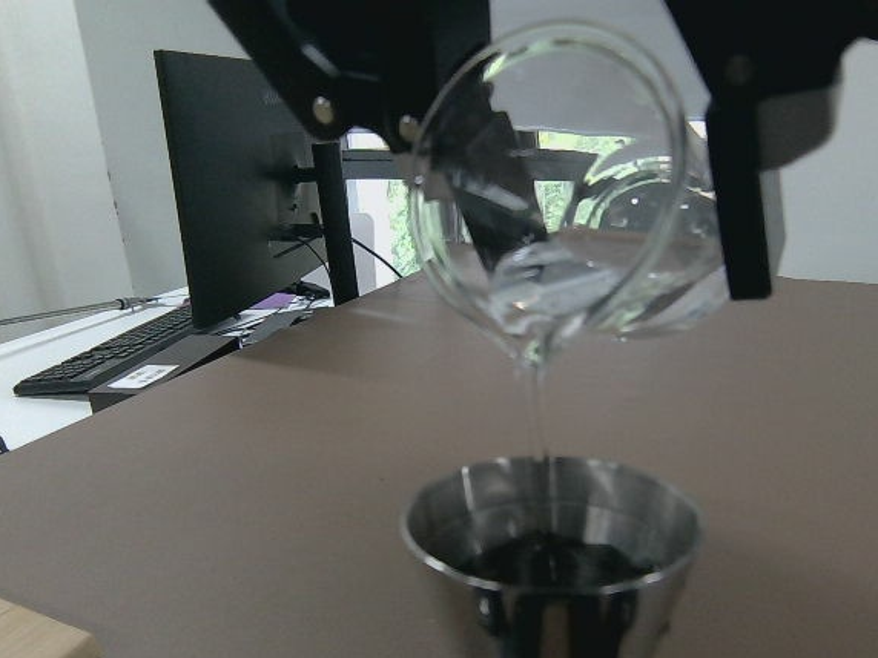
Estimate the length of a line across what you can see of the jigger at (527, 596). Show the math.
Real size: about 3.3 cm
Endpoints: (438, 596), (677, 596)
Size in the image = 677 - 438 = 239 px
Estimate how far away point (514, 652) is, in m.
0.097
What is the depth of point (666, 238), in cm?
12.0
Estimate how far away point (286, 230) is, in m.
1.069
